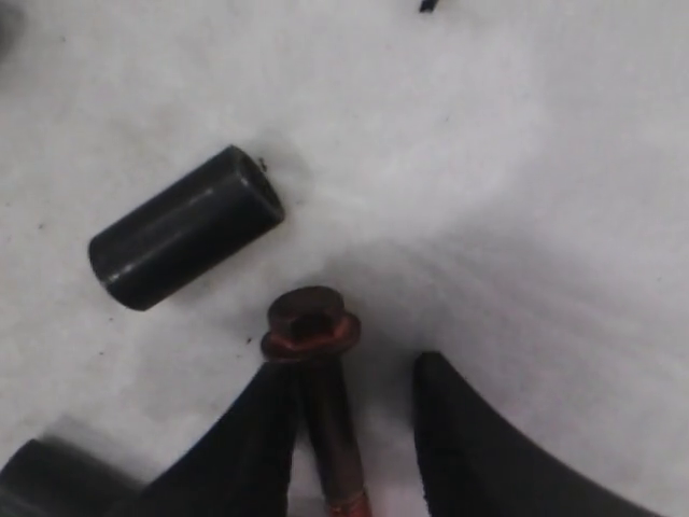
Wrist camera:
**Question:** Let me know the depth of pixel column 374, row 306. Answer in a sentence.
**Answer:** The z-distance from the camera to pixel column 374, row 306 is 11.5cm.

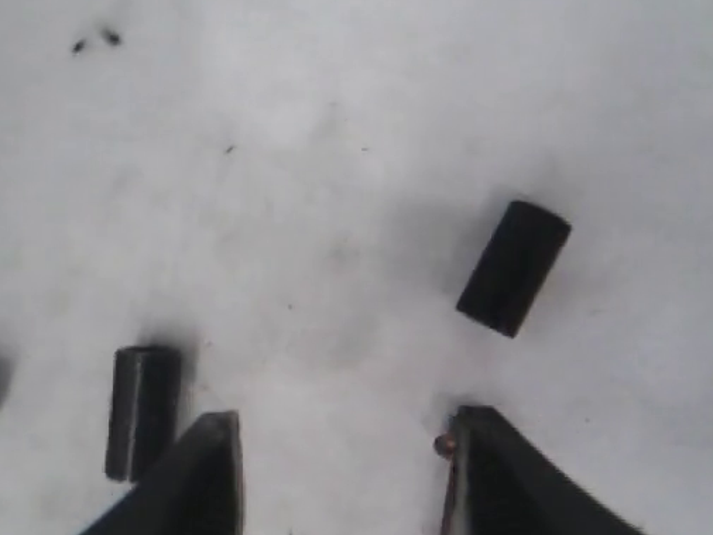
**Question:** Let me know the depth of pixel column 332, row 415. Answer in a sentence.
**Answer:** The z-distance from the camera to pixel column 332, row 415 is 20.3cm.

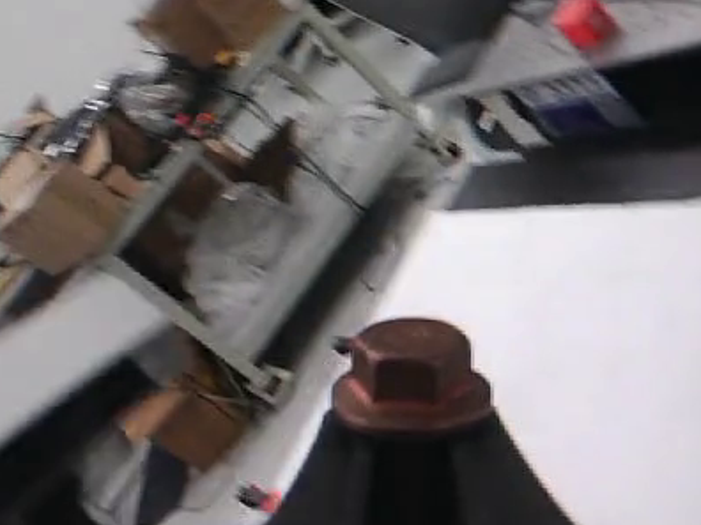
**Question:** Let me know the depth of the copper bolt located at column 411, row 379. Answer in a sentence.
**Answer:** The z-distance from the camera to the copper bolt located at column 411, row 379 is 10.0cm.

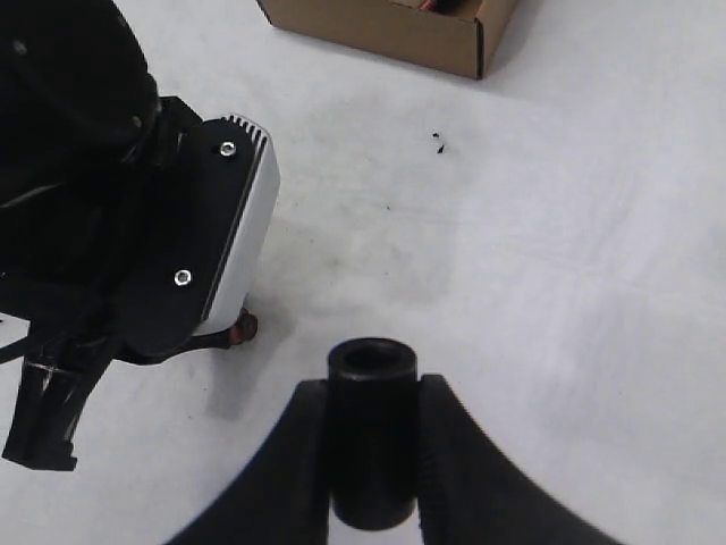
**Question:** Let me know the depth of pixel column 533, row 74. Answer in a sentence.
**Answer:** The z-distance from the camera to pixel column 533, row 74 is 33.0cm.

